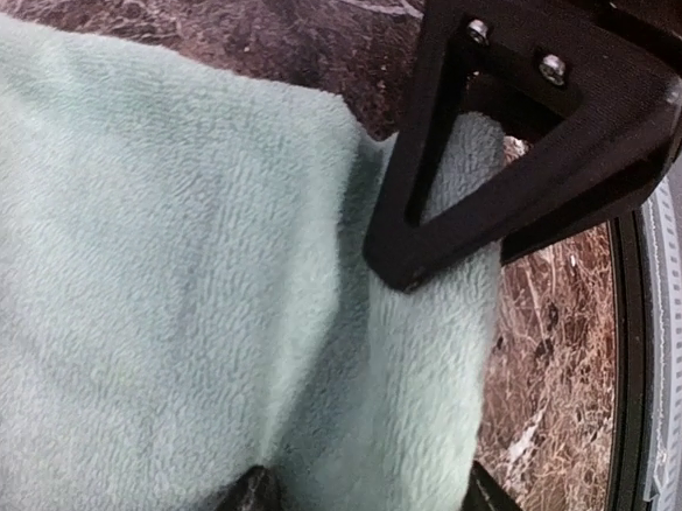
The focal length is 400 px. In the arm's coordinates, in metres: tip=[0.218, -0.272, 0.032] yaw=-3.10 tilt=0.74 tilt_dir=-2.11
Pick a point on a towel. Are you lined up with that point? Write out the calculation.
Towel: pixel (196, 327)
Where the gripper would land if lowered vertically: (365, 483)
Gap right in the picture ≈ -0.040 m
Gap up in the picture ≈ 0.040 m
Picture right, in the arm's axes = (cos(yaw), sin(yaw)) = (cos(-3.10), sin(-3.10)) = (-0.999, -0.042)
Picture up, in the arm's axes = (-sin(yaw), cos(yaw)) = (0.042, -0.999)
Move = gap right · picture right + gap up · picture up = -0.040 · (-0.999, -0.042) + 0.040 · (0.042, -0.999) = (0.042, -0.038) m
New position = tip + move = (0.218, -0.272) + (0.042, -0.038) = (0.260, -0.310) m
Distance to move = √(0.042² + (-0.038)²) = 0.057 m
Lined up (within 0.02 m)? 0.057 ≥ 0.02, so no
